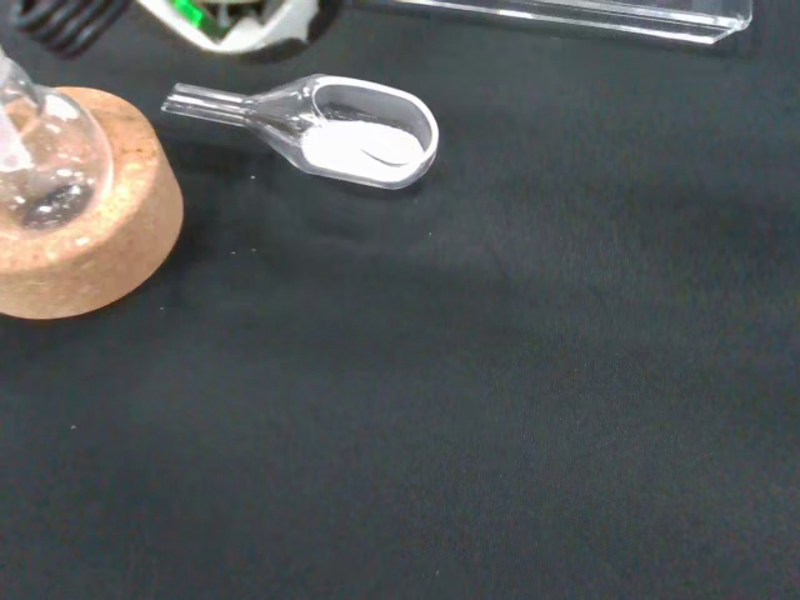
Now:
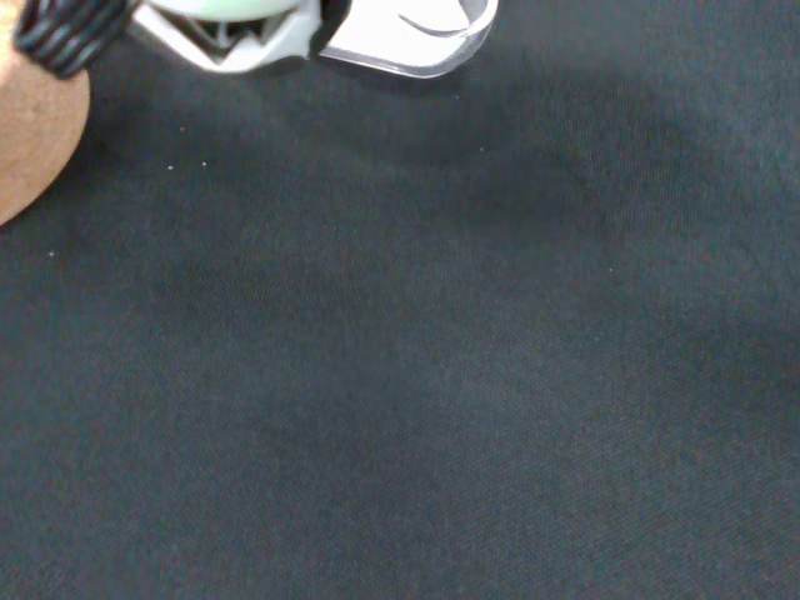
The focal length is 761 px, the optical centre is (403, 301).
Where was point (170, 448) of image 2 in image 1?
[234, 420]
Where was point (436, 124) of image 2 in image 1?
[402, 218]
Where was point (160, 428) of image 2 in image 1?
[228, 409]
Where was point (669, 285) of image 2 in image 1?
[545, 319]
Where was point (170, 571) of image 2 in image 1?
[234, 489]
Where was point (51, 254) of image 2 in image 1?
[163, 308]
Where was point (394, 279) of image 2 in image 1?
[370, 318]
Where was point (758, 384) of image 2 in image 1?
[596, 380]
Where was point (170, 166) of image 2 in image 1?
[234, 252]
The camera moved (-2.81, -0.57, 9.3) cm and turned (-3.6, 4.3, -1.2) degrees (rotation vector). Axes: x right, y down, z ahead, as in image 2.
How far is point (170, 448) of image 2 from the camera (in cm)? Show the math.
In image 1: (234, 420)
Lens distortion: small
With the camera's turn undone = (234, 420) rotated by (3.6, -4.3, 1.2) degrees = (172, 369)
Disparity in y = 369 − 448 = -79 px
Pixels from centre = 369 − 301 = 68 px
Depth = (focal length × move down − pixels from centre × move ahead) / disparity = (761 × (-0.57) − 68 × 9.3) / (-79) = (-433.77 − 632.4) / (-79) = -1066.17 / (-79) = 13.5 cm
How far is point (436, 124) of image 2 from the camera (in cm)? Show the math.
In image 1: (402, 218)
Lens distortion: small
With the camera's turn undone = (402, 218) rotated by (3.6, -4.3, 1.2) degrees = (347, 168)
Disparity in x = 347 − 436 = -89 px
Pixels from centre = 347 − 403 = -56 px
Depth = (focal length × move right − pixels from centre × move ahead) / disparity = (761 × (-2.81) − (-56) × 9.3) / (-89) = (-2138.41 − (-520.8)) / (-89) = -1617.61 / (-89) = 18.2 cm
